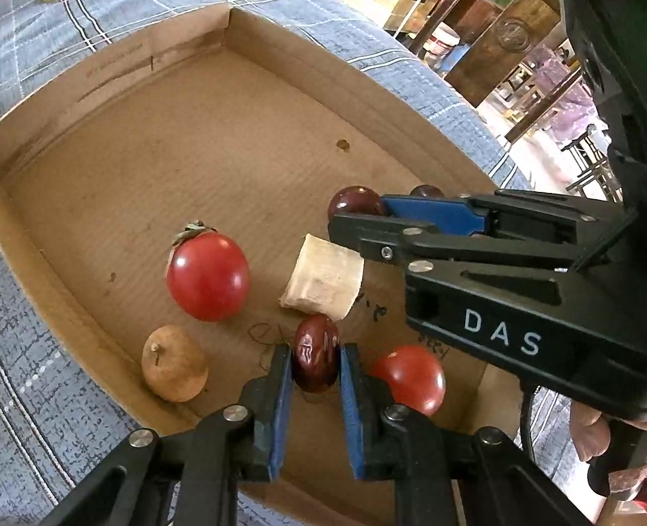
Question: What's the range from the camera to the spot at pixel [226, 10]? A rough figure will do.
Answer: 170 millimetres

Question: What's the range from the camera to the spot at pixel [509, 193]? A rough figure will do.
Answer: 134 millimetres

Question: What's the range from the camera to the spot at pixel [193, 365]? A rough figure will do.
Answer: 99 millimetres

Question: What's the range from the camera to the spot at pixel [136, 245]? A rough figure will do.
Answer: 124 millimetres

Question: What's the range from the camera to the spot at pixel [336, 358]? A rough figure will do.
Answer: 116 millimetres

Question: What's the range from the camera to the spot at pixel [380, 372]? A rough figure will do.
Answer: 126 millimetres

